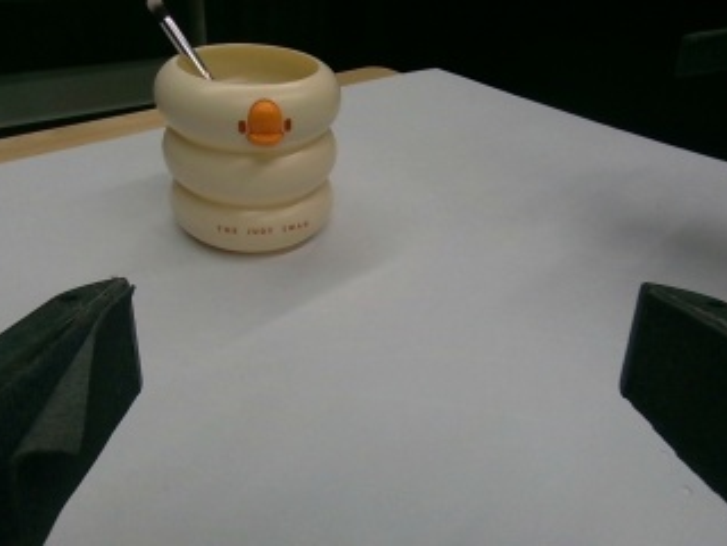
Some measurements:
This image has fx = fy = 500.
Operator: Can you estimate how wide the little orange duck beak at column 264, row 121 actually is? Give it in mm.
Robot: For the little orange duck beak at column 264, row 121, the width is 18 millimeters.
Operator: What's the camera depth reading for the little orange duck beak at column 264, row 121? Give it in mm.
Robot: From where the picture was taken, the little orange duck beak at column 264, row 121 is about 240 millimeters away.
